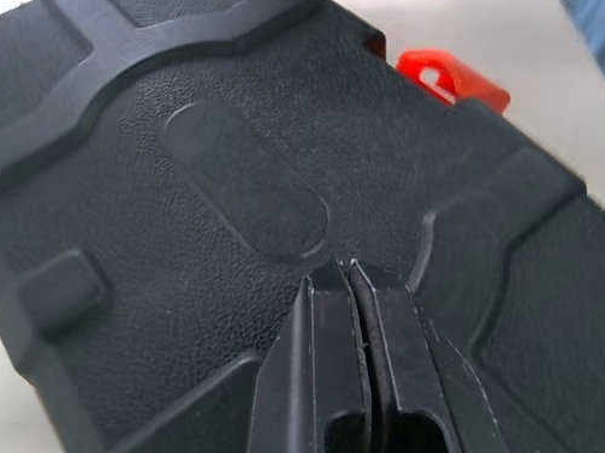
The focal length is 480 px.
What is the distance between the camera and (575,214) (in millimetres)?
117

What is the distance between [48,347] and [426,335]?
8.5cm

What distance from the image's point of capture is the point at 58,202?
128 mm

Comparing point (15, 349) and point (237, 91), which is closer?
point (15, 349)

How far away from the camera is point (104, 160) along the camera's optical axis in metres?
0.134

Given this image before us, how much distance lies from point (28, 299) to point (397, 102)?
0.360 feet

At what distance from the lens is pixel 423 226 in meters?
0.117

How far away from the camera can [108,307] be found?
11.0 centimetres

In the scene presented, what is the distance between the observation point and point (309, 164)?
130 mm

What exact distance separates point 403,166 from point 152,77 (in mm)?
81

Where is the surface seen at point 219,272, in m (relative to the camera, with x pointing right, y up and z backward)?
(-0.020, -0.011, -0.113)

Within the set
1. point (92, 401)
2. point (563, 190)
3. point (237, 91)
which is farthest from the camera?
point (237, 91)

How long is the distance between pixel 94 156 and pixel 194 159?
1.13 inches

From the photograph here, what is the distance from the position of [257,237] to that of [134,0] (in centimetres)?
10.4

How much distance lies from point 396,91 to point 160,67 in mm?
72

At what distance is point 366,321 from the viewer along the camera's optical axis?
0.073 m

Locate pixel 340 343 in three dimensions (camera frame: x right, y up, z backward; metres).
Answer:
(0.005, -0.016, -0.066)

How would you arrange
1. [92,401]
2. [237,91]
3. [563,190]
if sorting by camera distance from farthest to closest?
[237,91] → [563,190] → [92,401]

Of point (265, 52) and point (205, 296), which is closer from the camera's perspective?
point (205, 296)

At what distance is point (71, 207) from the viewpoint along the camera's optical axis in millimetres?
127

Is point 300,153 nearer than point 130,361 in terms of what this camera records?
No

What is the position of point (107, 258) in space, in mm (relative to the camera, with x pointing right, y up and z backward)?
(-48, -8, -118)

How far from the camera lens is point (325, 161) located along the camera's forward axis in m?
0.130
